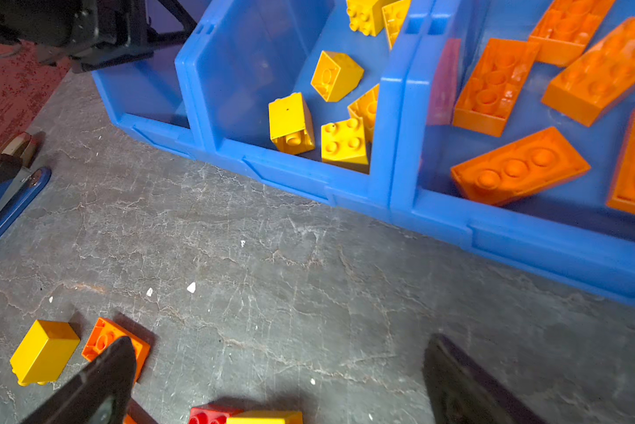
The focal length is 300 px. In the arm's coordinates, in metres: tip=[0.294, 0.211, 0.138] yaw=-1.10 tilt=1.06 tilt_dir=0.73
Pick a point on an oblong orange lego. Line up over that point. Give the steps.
Oblong orange lego: at (539, 163)
Going straight down, the gripper lands at: (351, 365)
Gap right in the image ≈ 0.133 m
Gap up in the image ≈ 0.098 m
Image right, in the arm's axes = (cos(yaw), sin(yaw)) = (cos(-1.10), sin(-1.10)) = (0.454, -0.891)
Image up, in the arm's axes = (-sin(yaw), cos(yaw)) = (0.891, 0.454)
Move = gap right * image right + gap up * image up = 0.133 * (0.454, -0.891) + 0.098 * (0.891, 0.454) = (0.148, -0.074) m
Target = tip + move = (0.294, 0.211) + (0.148, -0.074) = (0.442, 0.137) m
Length of the move = sqrt(0.148^2 + (-0.074)^2) = 0.165 m
Lined up already (within 0.02 m)? 0.165 >= 0.02, so no
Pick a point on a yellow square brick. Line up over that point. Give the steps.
Yellow square brick: at (290, 120)
Going straight down, the gripper lands at: (351, 365)
Gap right in the image ≈ -0.021 m
Gap up in the image ≈ 0.169 m
Image right, in the arm's axes = (cos(yaw), sin(yaw)) = (cos(-1.10), sin(-1.10)) = (0.454, -0.891)
Image up, in the arm's axes = (-sin(yaw), cos(yaw)) = (0.891, 0.454)
Move = gap right * image right + gap up * image up = -0.021 * (0.454, -0.891) + 0.169 * (0.891, 0.454) = (0.141, 0.095) m
Target = tip + move = (0.294, 0.211) + (0.141, 0.095) = (0.435, 0.306) m
Length of the move = sqrt(0.141^2 + 0.095^2) = 0.170 m
Lined up already (within 0.02 m)? 0.170 >= 0.02, so no
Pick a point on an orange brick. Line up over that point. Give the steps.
Orange brick: at (621, 62)
Going straight down, the gripper lands at: (351, 365)
Gap right in the image ≈ 0.191 m
Gap up in the image ≈ 0.148 m
Image right, in the arm's axes = (cos(yaw), sin(yaw)) = (cos(-1.10), sin(-1.10)) = (0.454, -0.891)
Image up, in the arm's axes = (-sin(yaw), cos(yaw)) = (0.891, 0.454)
Move = gap right * image right + gap up * image up = 0.191 * (0.454, -0.891) + 0.148 * (0.891, 0.454) = (0.219, -0.103) m
Target = tip + move = (0.294, 0.211) + (0.219, -0.103) = (0.513, 0.108) m
Length of the move = sqrt(0.219^2 + (-0.103)^2) = 0.242 m
Lined up already (within 0.02 m)? 0.242 >= 0.02, so no
